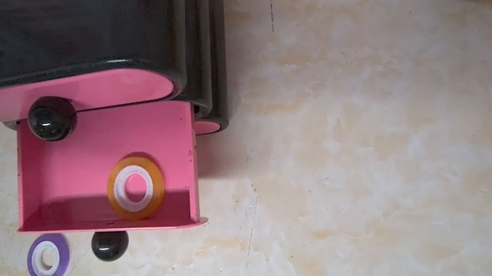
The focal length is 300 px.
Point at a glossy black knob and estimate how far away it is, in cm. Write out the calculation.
Position in the image: (51, 121)
Edge pixels: (49, 140), (55, 97)
Size in pixels = sqrt((55 - 49)^2 + (140 - 97)^2) = 43 px
Actual size: about 2.9 cm
Depth = focal length * actual size / size in pixels = 300 * 2.9 / 43 = 20.2 cm
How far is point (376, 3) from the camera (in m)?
0.331
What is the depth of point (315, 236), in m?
0.309
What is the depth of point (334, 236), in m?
0.305
